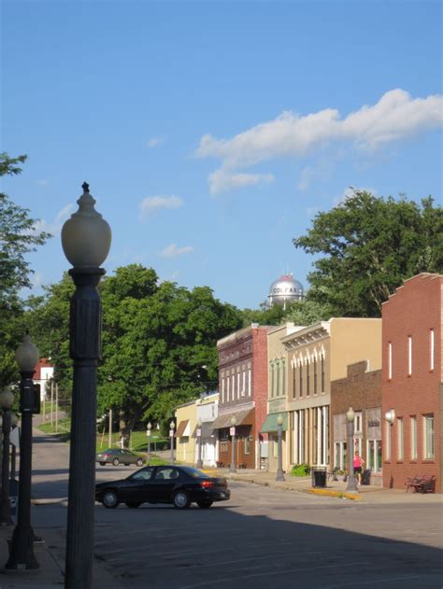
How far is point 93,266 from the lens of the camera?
8516 mm

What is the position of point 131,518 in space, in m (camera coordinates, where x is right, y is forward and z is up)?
(-2.40, 30.55, -5.96)

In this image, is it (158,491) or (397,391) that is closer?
(158,491)

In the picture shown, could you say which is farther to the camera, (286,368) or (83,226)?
(286,368)

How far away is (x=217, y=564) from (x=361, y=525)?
341 inches

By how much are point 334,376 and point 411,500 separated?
22103 millimetres

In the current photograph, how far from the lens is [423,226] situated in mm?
78438

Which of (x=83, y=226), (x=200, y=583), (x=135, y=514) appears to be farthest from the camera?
(x=135, y=514)

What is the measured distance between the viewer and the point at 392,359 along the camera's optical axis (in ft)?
169

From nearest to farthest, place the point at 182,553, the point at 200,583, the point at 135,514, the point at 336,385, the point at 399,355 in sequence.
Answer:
the point at 200,583, the point at 182,553, the point at 135,514, the point at 399,355, the point at 336,385

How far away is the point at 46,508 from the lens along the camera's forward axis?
36625mm

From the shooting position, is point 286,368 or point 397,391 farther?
point 286,368

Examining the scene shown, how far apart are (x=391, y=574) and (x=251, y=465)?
5934cm

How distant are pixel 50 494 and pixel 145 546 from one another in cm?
2525

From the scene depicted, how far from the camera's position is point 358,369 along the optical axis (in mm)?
56969

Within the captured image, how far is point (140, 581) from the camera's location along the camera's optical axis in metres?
16.5

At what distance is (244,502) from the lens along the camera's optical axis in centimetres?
3878

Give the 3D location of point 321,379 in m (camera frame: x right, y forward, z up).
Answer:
(5.44, 62.81, -4.65)

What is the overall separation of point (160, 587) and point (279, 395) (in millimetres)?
56680

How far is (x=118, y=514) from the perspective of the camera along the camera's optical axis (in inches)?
1281

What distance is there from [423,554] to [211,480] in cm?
1734

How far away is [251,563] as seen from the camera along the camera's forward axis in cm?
1794

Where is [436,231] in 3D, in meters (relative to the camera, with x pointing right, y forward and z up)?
(14.71, 78.44, 4.34)
